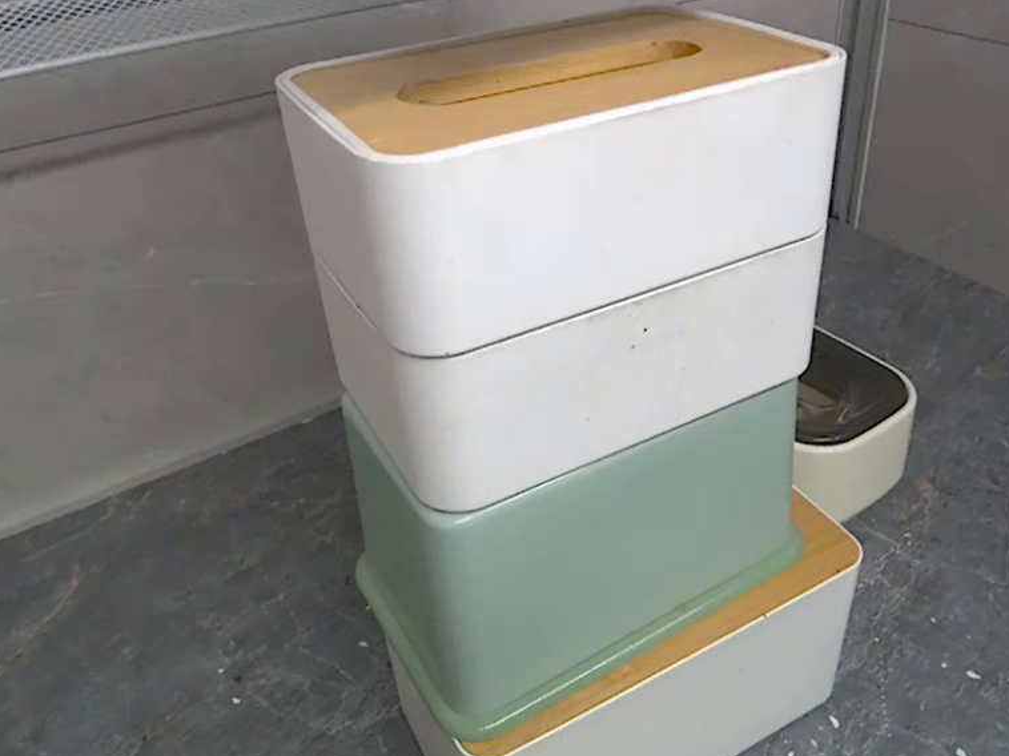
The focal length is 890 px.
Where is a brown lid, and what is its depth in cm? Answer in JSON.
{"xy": [439, 97], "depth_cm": 28.8}
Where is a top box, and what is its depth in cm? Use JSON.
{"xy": [529, 176], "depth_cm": 25.6}
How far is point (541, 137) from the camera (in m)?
0.252
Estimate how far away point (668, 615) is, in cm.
38.8
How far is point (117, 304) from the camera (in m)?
0.617
